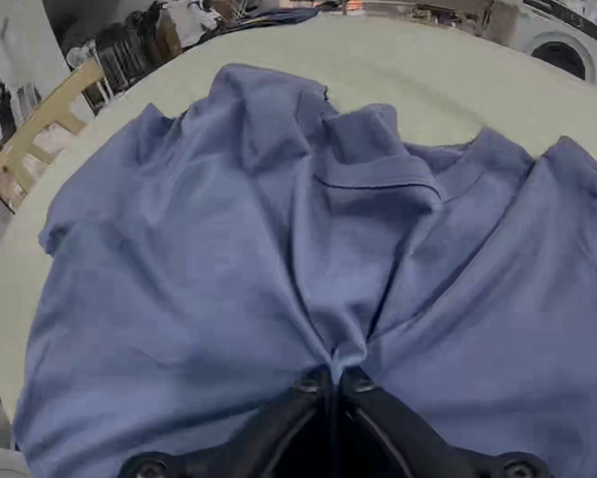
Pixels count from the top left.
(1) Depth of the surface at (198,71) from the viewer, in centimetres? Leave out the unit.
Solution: 36.7
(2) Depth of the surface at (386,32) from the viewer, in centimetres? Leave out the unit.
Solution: 42.2
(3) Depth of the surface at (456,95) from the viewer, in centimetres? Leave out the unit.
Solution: 21.3
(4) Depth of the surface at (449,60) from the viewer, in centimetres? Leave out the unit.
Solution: 29.6
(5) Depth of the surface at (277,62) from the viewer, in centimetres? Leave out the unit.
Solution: 31.5
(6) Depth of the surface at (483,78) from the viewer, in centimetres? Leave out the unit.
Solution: 25.2
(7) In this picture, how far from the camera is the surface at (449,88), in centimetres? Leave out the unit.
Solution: 22.4
